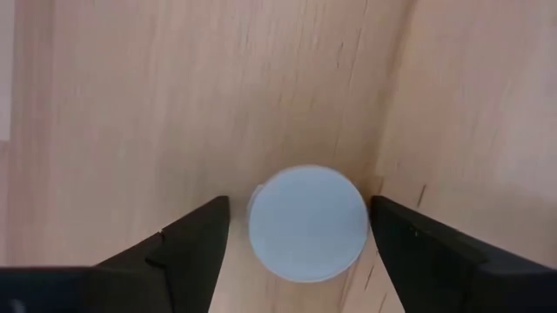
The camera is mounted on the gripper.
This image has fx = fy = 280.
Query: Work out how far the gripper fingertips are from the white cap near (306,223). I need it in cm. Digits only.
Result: 2.0
